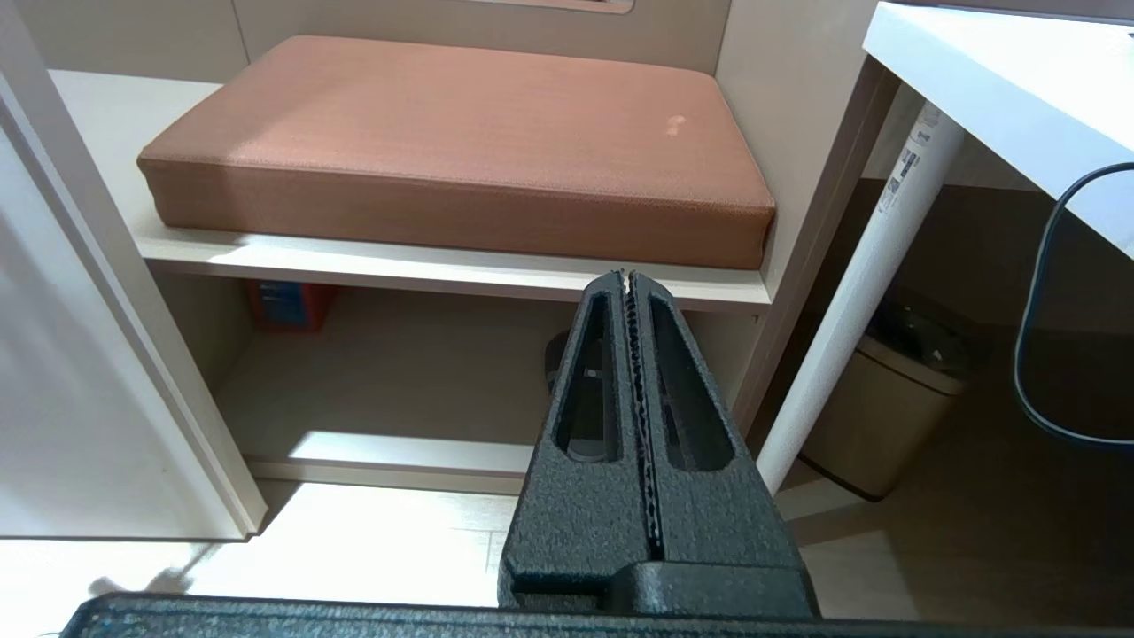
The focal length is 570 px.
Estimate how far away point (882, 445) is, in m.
0.850
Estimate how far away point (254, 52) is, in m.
0.920
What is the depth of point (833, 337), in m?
0.553
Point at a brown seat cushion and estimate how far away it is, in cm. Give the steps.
Location: (372, 140)
Edges: (171, 125), (758, 169)
Apparent size = sqrt((758 - 171)^2 + (169 - 125)^2) = 589 px
True size: about 65.9 cm
Depth = focal length * true size / apparent size = 570 * 65.9 / 589 = 63.8 cm
